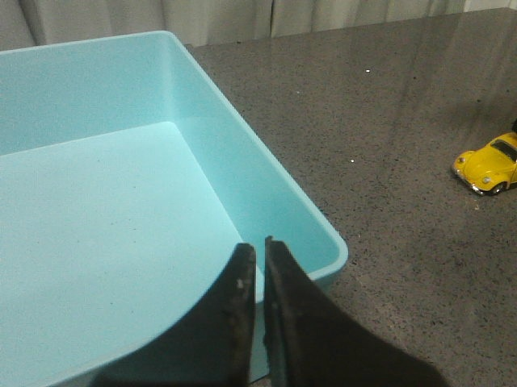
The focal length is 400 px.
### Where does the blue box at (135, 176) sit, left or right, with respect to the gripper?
left

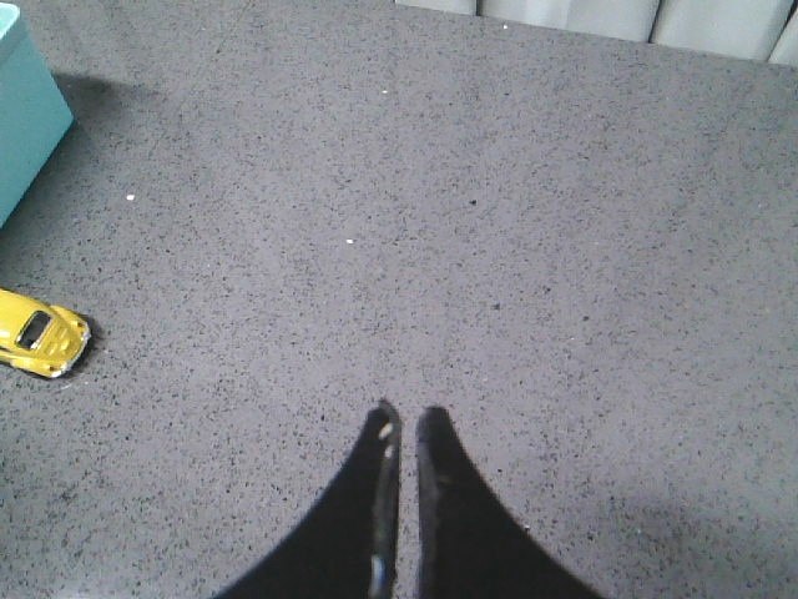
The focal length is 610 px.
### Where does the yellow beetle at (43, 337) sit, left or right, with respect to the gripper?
left

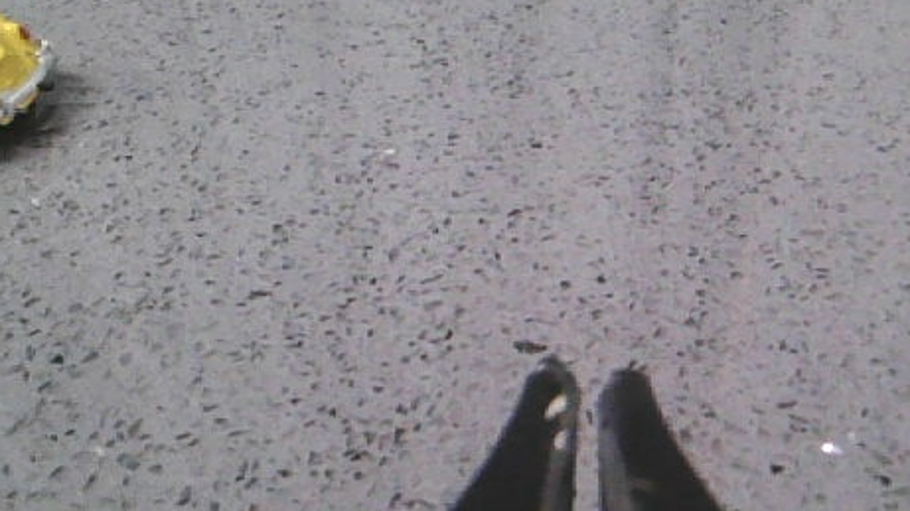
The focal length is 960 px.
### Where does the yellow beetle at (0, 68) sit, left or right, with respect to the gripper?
left

